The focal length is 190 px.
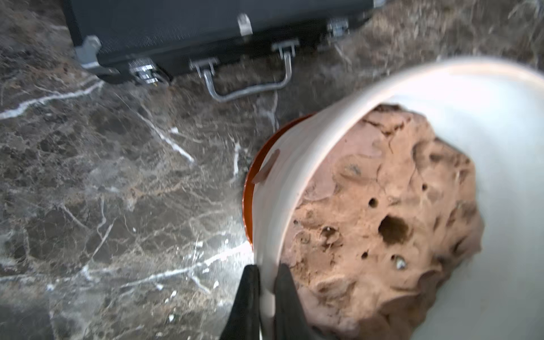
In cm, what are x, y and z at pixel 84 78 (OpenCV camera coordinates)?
(-21.4, -9.5, 22.3)

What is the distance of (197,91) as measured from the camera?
23.9cm

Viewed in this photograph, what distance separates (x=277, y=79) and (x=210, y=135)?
111 mm

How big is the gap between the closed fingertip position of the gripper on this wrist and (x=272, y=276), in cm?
1.5

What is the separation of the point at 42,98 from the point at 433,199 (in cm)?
39.9

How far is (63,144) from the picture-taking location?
8.83 inches

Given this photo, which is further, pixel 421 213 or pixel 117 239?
pixel 117 239

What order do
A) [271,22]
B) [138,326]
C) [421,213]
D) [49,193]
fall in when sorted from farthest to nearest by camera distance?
[138,326] > [49,193] > [271,22] > [421,213]

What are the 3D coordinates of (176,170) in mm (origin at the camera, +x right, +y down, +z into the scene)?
(-115, 6, 242)

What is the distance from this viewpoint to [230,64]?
240mm

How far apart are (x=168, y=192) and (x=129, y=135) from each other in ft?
0.26

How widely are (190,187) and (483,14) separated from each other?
1.561 feet

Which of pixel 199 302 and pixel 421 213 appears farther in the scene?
pixel 199 302

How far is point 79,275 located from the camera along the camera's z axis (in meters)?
0.23

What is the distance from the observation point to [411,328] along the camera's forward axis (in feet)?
0.50

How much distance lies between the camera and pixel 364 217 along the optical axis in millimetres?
133

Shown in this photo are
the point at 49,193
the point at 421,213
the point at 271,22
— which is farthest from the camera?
the point at 49,193

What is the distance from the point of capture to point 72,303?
0.774 ft

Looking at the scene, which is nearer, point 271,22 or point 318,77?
point 271,22

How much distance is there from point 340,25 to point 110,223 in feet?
1.14

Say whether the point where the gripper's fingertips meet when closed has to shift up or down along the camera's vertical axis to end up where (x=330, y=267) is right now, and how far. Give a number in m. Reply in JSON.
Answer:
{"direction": "down", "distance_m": 0.019}

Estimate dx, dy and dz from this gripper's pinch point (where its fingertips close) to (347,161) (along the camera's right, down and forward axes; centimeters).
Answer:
(5.4, -5.2, 3.4)

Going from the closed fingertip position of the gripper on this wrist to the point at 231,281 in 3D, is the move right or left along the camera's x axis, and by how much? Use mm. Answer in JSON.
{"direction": "left", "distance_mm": 49}

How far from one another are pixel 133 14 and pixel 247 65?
11.9 centimetres

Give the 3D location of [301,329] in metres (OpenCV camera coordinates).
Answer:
(0.010, 0.047, 0.058)

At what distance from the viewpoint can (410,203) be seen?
136 mm

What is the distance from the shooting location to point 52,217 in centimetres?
22.7
